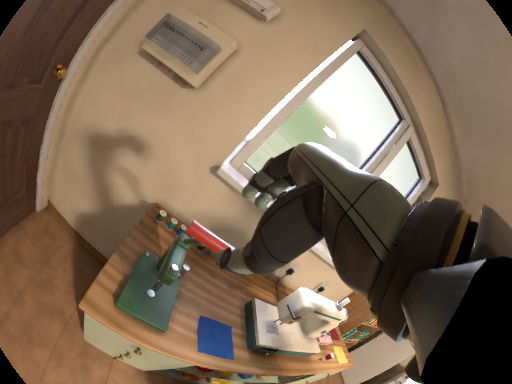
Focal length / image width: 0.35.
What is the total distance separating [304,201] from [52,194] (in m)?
1.588

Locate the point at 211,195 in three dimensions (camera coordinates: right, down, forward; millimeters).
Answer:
(-200, 16, 796)

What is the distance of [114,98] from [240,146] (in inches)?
209.30

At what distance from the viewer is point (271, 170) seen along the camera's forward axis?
0.617ft

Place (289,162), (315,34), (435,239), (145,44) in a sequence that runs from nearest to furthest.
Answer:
(435,239), (289,162), (145,44), (315,34)

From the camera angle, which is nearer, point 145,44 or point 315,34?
point 145,44

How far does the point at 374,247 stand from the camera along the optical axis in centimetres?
5.4

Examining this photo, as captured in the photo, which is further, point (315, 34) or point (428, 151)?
point (428, 151)

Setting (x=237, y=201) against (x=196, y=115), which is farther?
(x=237, y=201)

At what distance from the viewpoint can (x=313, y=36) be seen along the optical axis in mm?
556

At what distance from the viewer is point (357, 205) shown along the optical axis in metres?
0.067

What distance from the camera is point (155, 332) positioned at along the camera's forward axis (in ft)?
1.093

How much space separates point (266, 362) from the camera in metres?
0.469

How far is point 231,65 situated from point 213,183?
51.0 cm

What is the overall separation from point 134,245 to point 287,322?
612 mm

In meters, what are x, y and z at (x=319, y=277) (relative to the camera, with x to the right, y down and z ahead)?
(0.429, 0.578, 1.075)

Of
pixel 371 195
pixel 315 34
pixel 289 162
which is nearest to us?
pixel 371 195

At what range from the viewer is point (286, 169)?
169 millimetres

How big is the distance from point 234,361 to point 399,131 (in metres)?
1.405

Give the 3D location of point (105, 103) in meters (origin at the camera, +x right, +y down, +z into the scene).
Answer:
(-0.719, -0.423, 0.575)

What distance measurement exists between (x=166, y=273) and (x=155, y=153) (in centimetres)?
55.1

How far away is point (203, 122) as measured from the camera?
67.6 centimetres

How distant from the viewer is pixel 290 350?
0.526 m
